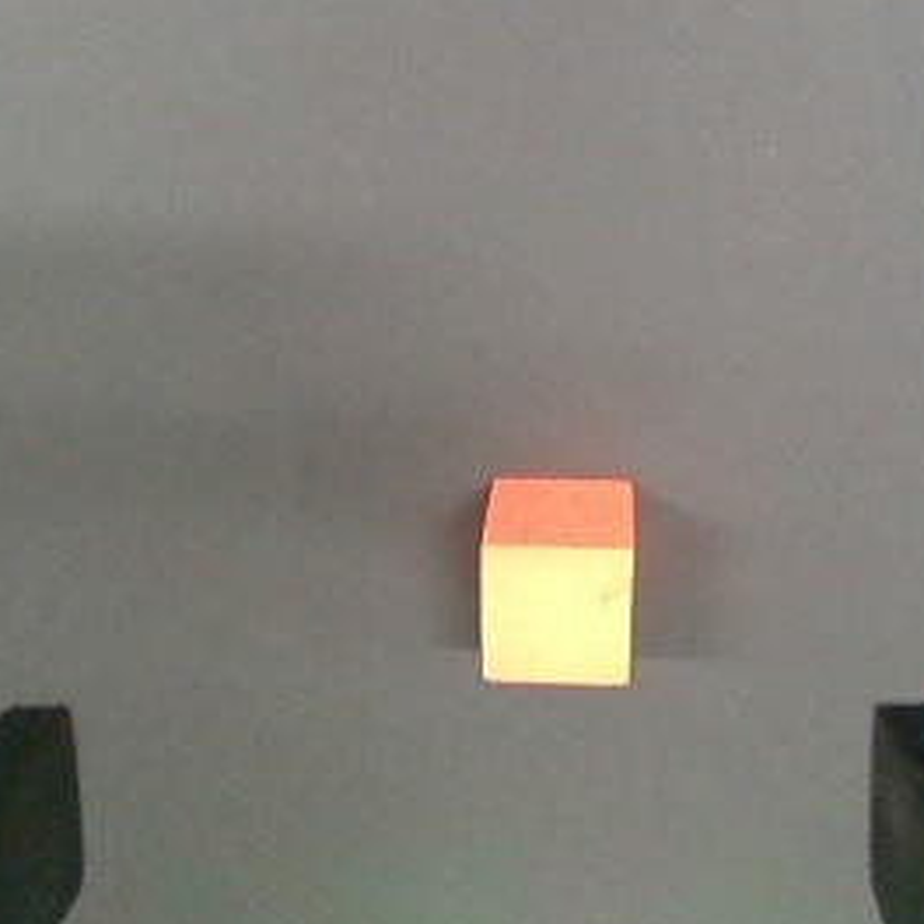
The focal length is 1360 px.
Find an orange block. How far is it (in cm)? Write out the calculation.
Pixel: (554, 533)
Edge pixels: (553, 684), (560, 481)
Apparent size = sqrt((560 - 553)^2 + (684 - 481)^2) = 203 px
Actual size ≈ 8.3 cm
Distance from the camera = focal length * actual size / apparent size = 1360 * 8.3 / 203 = 55.6 cm
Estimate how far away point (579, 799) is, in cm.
63.3
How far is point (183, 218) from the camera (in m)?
0.562
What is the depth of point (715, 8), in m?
0.526
